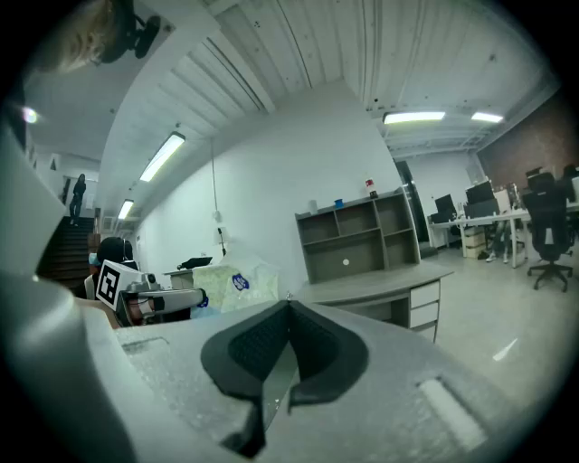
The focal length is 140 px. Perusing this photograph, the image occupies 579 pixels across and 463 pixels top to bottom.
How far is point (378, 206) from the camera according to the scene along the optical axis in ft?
3.340

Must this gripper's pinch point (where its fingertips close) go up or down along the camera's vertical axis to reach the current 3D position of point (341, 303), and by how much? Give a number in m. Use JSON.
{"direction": "down", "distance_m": 0.340}

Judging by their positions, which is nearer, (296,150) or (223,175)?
(296,150)

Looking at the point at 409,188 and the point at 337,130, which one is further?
the point at 409,188

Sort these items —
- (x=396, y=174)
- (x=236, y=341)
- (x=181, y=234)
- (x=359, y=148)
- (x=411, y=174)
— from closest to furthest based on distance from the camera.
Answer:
(x=236, y=341), (x=396, y=174), (x=359, y=148), (x=181, y=234), (x=411, y=174)

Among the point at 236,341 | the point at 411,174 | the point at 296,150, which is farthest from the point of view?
the point at 411,174

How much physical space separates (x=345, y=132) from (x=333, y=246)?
1115 mm

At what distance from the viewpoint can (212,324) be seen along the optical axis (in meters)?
0.066

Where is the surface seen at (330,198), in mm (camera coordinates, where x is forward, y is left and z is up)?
(1153, -349, 295)

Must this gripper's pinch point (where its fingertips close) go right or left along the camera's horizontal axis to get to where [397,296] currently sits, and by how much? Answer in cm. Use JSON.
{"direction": "right", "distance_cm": 59.3}

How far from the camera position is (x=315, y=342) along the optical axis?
0.238 feet

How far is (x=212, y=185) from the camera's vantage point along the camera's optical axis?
5.344 ft

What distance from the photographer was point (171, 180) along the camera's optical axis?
205.0 centimetres

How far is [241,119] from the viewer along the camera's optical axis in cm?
154.3

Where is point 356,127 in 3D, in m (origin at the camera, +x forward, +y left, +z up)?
(1.077, -0.651, 1.029)

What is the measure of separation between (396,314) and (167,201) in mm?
3604

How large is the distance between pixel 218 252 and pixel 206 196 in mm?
812

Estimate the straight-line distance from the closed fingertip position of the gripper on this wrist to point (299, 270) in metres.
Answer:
1.159

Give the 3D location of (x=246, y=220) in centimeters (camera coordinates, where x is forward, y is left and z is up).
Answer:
(142.6, 47.9, 12.8)

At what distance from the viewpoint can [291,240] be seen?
125.7 cm

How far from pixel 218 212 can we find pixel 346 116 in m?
1.813

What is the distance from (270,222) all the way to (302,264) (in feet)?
1.700

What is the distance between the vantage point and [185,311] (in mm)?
171

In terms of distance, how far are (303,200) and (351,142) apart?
2.414 ft

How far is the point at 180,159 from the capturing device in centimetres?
186.5

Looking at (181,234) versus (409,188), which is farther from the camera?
(409,188)

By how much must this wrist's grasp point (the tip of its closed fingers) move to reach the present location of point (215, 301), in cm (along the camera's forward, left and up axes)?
(7.1, 10.6, -5.2)
